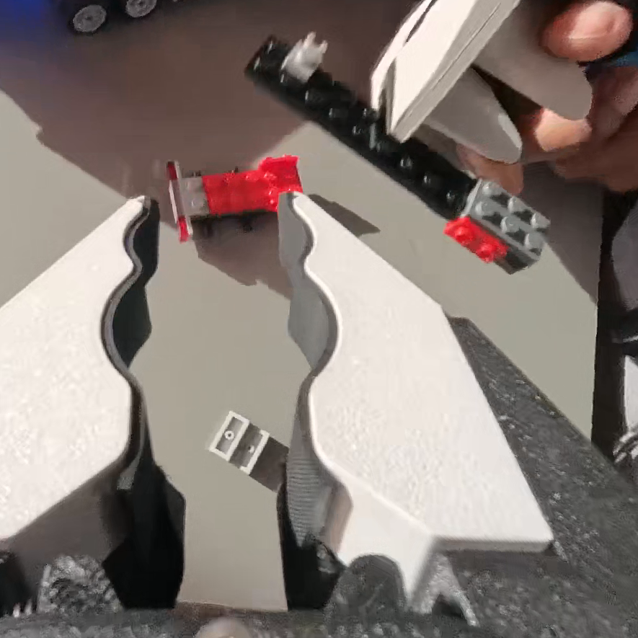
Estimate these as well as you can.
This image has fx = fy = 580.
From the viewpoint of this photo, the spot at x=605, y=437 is 26.7 centimeters away.
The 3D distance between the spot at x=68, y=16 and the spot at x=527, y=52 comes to 17.7 centimeters.
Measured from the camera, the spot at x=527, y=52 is 18.3 centimeters away.
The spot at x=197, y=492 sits 20.5 centimeters from the camera.
